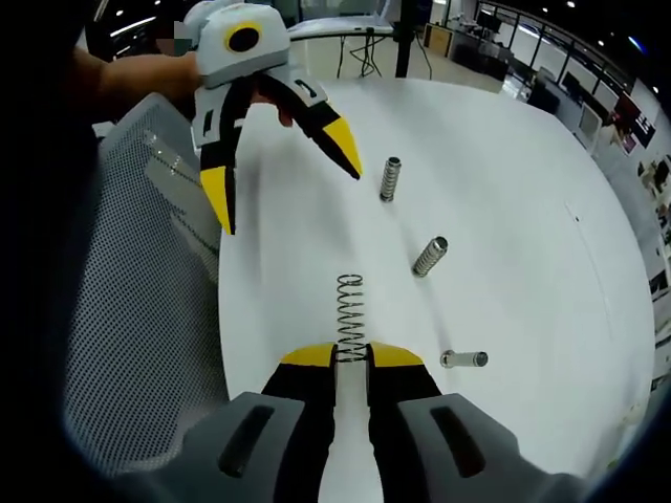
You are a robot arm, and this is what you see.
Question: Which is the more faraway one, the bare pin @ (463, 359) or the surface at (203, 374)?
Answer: The surface at (203, 374)

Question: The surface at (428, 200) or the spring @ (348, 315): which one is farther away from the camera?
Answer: The surface at (428, 200)

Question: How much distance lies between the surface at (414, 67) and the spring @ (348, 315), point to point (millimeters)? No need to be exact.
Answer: 3323mm

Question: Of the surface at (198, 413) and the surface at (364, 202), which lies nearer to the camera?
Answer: The surface at (198, 413)

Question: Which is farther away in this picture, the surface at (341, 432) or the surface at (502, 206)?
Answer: The surface at (502, 206)

